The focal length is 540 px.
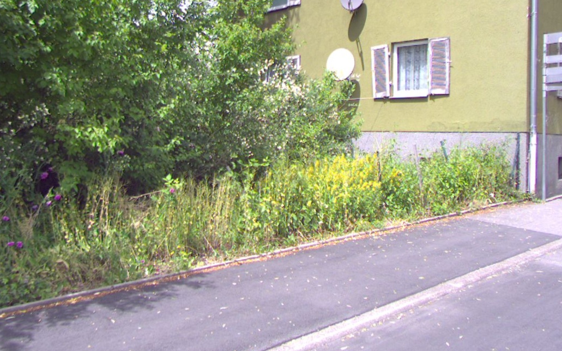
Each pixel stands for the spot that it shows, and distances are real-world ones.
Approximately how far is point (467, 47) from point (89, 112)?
9529mm

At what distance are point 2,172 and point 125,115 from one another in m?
1.97

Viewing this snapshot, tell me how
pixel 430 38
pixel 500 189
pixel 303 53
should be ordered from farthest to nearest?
1. pixel 303 53
2. pixel 430 38
3. pixel 500 189

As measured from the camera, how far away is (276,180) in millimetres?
7075

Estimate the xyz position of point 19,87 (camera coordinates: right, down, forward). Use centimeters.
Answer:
(-295, -94, 570)

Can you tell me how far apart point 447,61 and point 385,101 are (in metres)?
1.79

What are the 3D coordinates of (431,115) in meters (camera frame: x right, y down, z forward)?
(3.50, -1.39, 13.46)

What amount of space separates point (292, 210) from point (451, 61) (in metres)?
7.42

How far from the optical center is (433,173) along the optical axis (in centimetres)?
1045

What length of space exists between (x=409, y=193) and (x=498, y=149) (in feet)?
12.3

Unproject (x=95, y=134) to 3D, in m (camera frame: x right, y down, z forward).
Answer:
(-1.85, -0.38, 5.19)

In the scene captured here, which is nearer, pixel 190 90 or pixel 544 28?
pixel 190 90

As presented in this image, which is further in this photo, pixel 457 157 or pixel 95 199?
pixel 457 157

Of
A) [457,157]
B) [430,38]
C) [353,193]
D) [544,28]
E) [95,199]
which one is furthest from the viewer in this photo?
[430,38]

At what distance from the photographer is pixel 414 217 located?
877 cm

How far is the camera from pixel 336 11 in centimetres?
1508

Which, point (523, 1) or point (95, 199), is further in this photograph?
point (523, 1)

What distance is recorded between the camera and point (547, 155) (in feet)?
42.1

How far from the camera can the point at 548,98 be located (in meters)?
12.7

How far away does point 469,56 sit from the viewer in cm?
1284

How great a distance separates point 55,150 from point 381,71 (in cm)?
986

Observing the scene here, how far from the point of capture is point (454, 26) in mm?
12969

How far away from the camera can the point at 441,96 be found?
13.3 m
